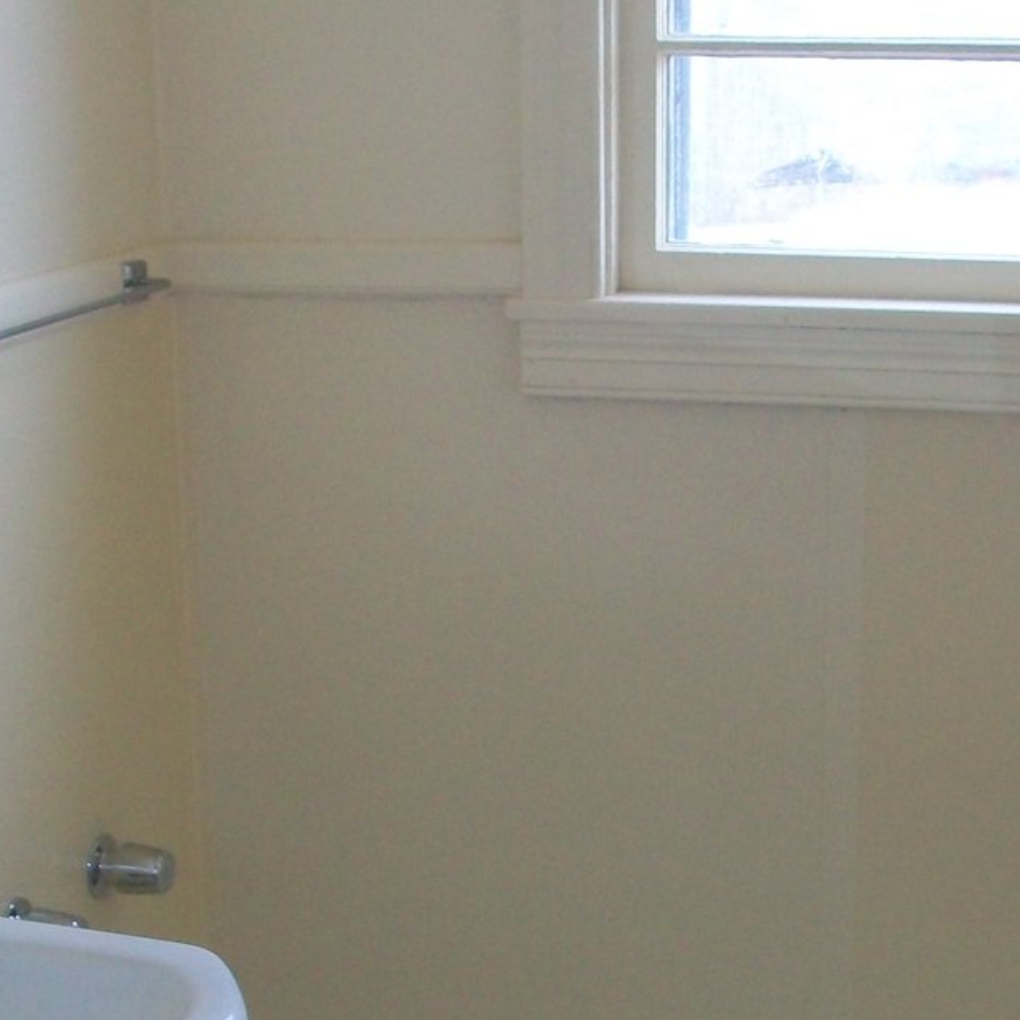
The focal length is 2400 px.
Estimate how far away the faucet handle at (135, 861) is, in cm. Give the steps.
Edges: (84, 865), (175, 865)
Physical size ≈ 9.8 cm
Apparent size = 175 − 84 = 91 px
Depth = focal length × physical size ÷ apparent size = 2400 × 9.8 ÷ 91 = 258.5 cm
